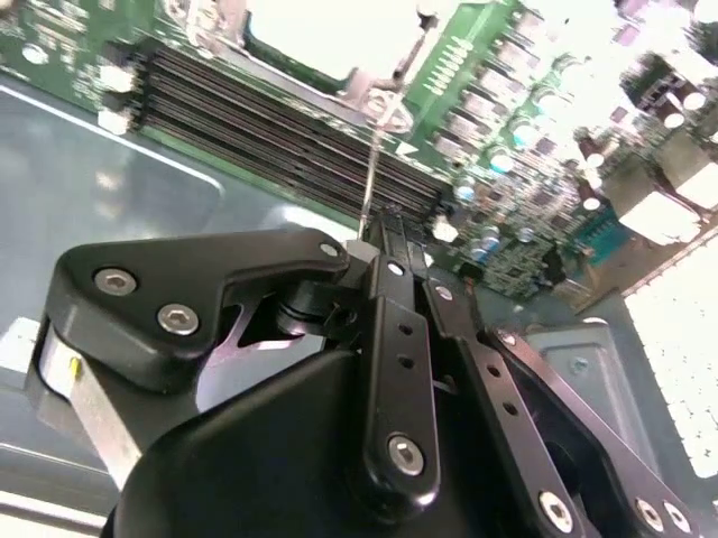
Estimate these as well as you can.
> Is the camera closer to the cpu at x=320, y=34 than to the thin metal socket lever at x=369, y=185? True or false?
True.
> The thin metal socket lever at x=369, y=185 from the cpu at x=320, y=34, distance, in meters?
0.068 m.
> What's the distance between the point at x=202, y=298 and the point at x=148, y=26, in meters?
0.145 m.
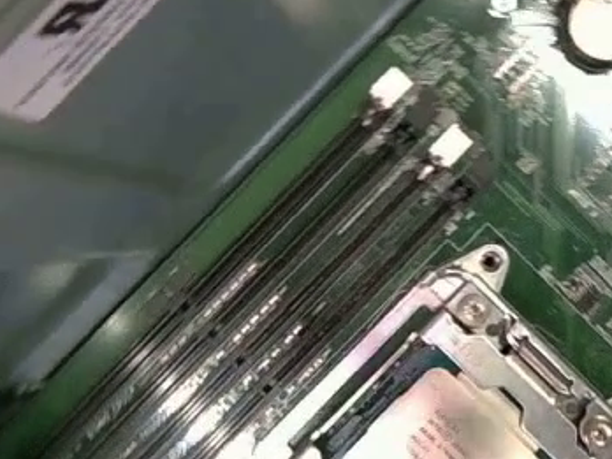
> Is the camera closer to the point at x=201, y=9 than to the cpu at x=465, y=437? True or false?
True.
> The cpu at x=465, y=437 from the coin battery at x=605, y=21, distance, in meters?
0.114 m.
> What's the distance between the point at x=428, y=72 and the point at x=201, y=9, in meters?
0.098 m.
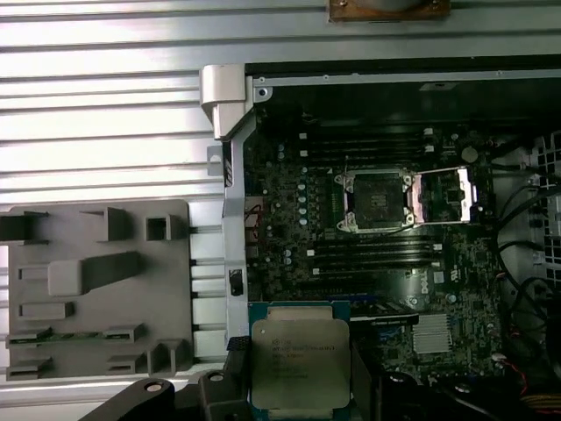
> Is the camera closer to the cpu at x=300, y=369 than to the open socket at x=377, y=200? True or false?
True.
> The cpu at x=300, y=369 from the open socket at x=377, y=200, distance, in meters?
0.298 m.
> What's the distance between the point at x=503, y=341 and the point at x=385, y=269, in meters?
0.167 m.
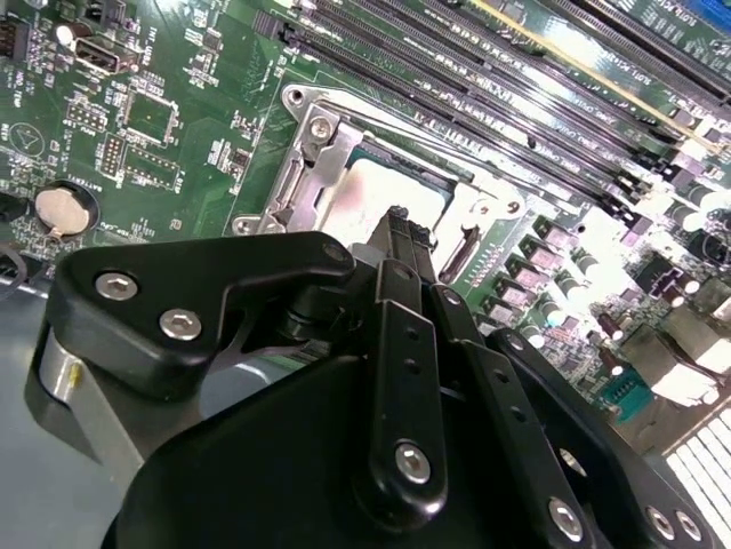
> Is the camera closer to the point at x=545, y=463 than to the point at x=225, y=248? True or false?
True.
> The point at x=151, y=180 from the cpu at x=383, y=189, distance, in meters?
0.090 m.
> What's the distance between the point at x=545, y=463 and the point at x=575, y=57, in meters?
0.138 m.
